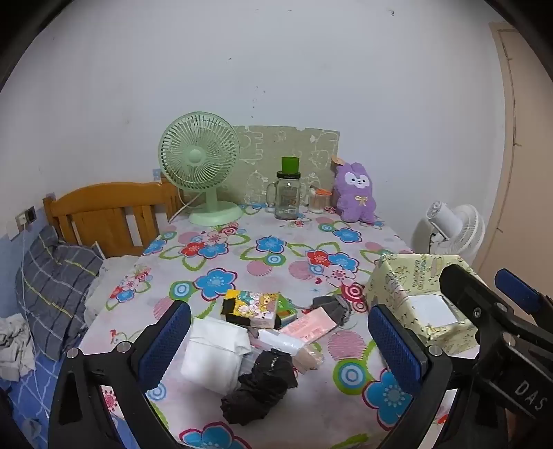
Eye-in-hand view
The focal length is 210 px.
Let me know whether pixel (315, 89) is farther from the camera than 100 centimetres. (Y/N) N
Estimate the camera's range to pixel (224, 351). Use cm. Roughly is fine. 21
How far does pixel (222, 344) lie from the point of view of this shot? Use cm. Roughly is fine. 22
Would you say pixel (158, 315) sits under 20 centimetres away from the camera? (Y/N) N
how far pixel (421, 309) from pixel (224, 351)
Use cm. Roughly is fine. 33
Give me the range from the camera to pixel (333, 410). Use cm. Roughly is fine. 18
